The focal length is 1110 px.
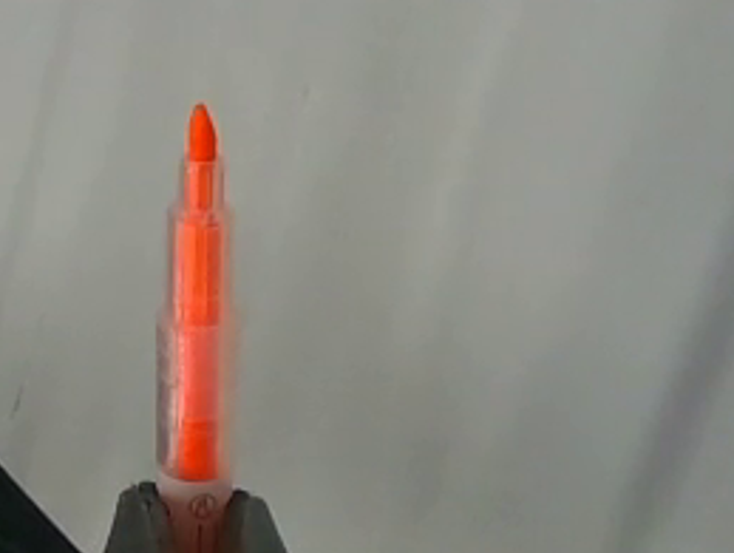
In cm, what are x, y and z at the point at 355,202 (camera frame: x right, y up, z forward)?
(-0.4, 2.2, 34.9)

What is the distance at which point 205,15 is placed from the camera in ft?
1.366

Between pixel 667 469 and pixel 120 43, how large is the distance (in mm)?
288

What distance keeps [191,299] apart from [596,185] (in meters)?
0.183

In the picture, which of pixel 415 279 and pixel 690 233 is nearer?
pixel 690 233

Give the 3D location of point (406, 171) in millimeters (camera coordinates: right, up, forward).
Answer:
(11, 31, 338)

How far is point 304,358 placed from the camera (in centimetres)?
35.2

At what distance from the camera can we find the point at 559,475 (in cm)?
28.5

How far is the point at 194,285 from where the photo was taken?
0.130 m

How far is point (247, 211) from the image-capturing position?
1.255ft

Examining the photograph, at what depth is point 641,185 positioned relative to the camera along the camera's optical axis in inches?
11.24

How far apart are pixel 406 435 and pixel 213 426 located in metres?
0.189

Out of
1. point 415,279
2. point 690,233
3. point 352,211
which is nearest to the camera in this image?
point 690,233

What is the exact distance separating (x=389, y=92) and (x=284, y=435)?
4.36 inches

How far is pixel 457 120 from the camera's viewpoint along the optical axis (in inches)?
12.90

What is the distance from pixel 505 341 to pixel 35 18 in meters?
0.308

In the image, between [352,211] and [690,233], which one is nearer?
[690,233]

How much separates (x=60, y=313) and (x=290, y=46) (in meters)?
0.152

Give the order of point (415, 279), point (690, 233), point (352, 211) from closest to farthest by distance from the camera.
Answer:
1. point (690, 233)
2. point (415, 279)
3. point (352, 211)

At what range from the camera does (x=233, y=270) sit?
0.382 meters

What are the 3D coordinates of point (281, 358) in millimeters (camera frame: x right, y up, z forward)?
(-28, -27, 358)

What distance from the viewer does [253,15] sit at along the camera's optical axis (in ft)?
1.307
